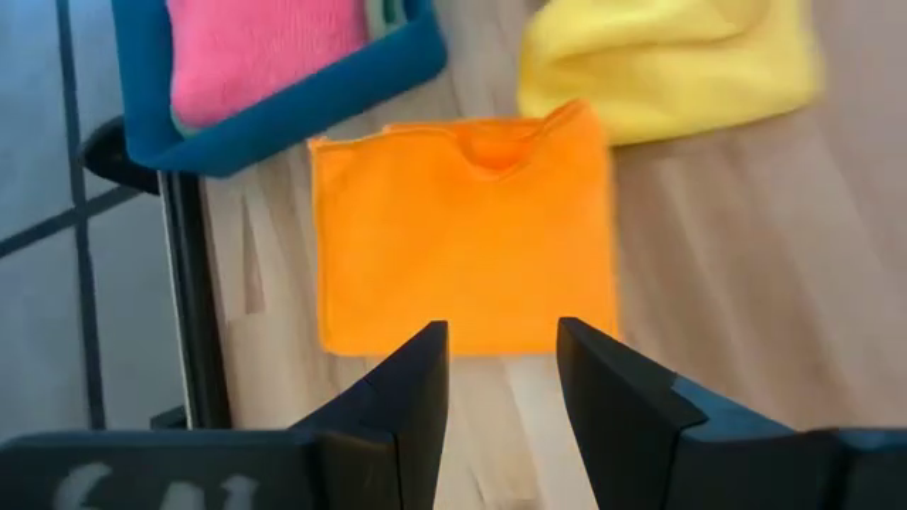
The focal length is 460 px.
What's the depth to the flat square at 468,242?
Approx. 29.9 centimeters
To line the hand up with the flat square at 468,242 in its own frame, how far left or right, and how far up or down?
0.4 centimeters to the left, 3.6 centimeters down
